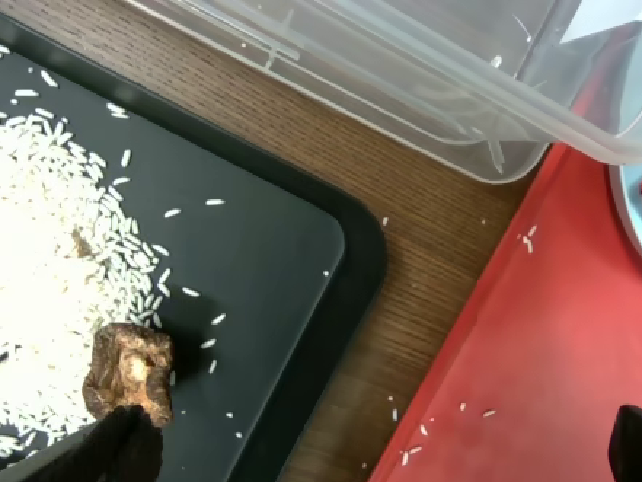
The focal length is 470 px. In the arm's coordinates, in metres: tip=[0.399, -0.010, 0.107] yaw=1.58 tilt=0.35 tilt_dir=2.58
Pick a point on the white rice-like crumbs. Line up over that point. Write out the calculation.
White rice-like crumbs: pixel (6, 248)
Where the gripper would land: (332, 298)
Error right in the picture ≈ -0.124 m
Error up in the picture ≈ 0.023 m
Picture right, in the arm's axes = (cos(yaw), sin(yaw)) = (cos(1.58), sin(1.58)) = (-0.009, 1.000)
Picture up, in the arm's axes = (-sin(yaw), cos(yaw)) = (-1.000, -0.009)
Move = error right × picture right + error up × picture up = -0.124 × (-0.009, 1.000) + 0.023 × (-1.000, -0.009) = (-0.022, -0.124) m
Goal = tip + move = (0.399, -0.010) + (-0.022, -0.124) = (0.377, -0.134) m
Length of the move = √((-0.022)² + (-0.124)²) = 0.126 m
Lined up before the move (within 0.02 m)? 0.126 ≥ 0.02, so no
